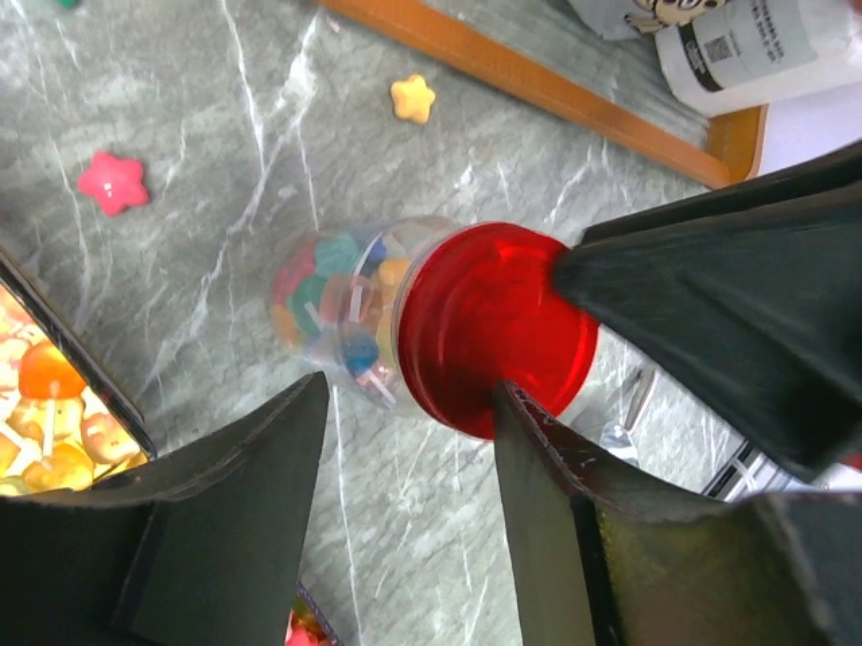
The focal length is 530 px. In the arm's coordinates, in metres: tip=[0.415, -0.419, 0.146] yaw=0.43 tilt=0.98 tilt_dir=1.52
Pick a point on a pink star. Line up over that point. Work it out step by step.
Pink star: pixel (112, 181)
Where the gripper would land: (408, 389)
Offset right in the picture ≈ -0.065 m
Offset up in the picture ≈ 0.071 m
Picture right, in the arm's axes = (cos(yaw), sin(yaw)) = (cos(0.43), sin(0.43)) = (0.909, 0.417)
Picture up, in the arm's axes = (-sin(yaw), cos(yaw)) = (-0.417, 0.909)
Move = offset right × picture right + offset up × picture up = -0.065 × (0.909, 0.417) + 0.071 × (-0.417, 0.909) = (-0.089, 0.037) m
Goal = tip + move = (0.415, -0.419) + (-0.089, 0.037) = (0.326, -0.382) m
Distance to move = √((-0.089)² + 0.037²) = 0.096 m
Lined up to begin with (within 0.02 m)? 0.096 ≥ 0.02, so no
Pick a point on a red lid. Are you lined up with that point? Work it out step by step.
Red lid: pixel (486, 322)
Where the gripper would land: (408, 389)
Offset right in the picture ≈ 0.017 m
Offset up in the picture ≈ 0.020 m
Picture right, in the arm's axes = (cos(yaw), sin(yaw)) = (cos(0.43), sin(0.43)) = (0.909, 0.417)
Picture up, in the arm's axes = (-sin(yaw), cos(yaw)) = (-0.417, 0.909)
Move = offset right × picture right + offset up × picture up = 0.017 × (0.909, 0.417) + 0.020 × (-0.417, 0.909) = (0.007, 0.025) m
Goal = tip + move = (0.415, -0.419) + (0.007, 0.025) = (0.422, -0.394) m
Distance to move = √(0.007² + 0.025²) = 0.026 m
Lined up (within 0.02 m)? 0.026 ≥ 0.02, so no
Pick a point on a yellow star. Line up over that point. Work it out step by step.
Yellow star: pixel (414, 97)
Where the gripper would land: (408, 389)
Offset right in the picture ≈ 0.066 m
Offset up in the picture ≈ 0.127 m
Picture right, in the arm's axes = (cos(yaw), sin(yaw)) = (cos(0.43), sin(0.43)) = (0.909, 0.417)
Picture up, in the arm's axes = (-sin(yaw), cos(yaw)) = (-0.417, 0.909)
Move = offset right × picture right + offset up × picture up = 0.066 × (0.909, 0.417) + 0.127 × (-0.417, 0.909) = (0.007, 0.143) m
Goal = tip + move = (0.415, -0.419) + (0.007, 0.143) = (0.422, -0.276) m
Distance to move = √(0.007² + 0.143²) = 0.143 m
Lined up to begin with (within 0.02 m)? 0.143 ≥ 0.02, so no
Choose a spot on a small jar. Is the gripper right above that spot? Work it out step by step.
Small jar: pixel (426, 310)
Where the gripper would land: (408, 389)
Offset right in the picture ≈ 0.000 m
Offset up in the picture ≈ 0.023 m
Picture right, in the arm's axes = (cos(yaw), sin(yaw)) = (cos(0.43), sin(0.43)) = (0.909, 0.417)
Picture up, in the arm's axes = (-sin(yaw), cos(yaw)) = (-0.417, 0.909)
Move = offset right × picture right + offset up × picture up = 0.000 × (0.909, 0.417) + 0.023 × (-0.417, 0.909) = (-0.010, 0.021) m
Goal = tip + move = (0.415, -0.419) + (-0.010, 0.021) = (0.405, -0.398) m
Distance to move = √((-0.010)² + 0.021²) = 0.023 m
Lined up (within 0.02 m)? 0.023 ≥ 0.02, so no
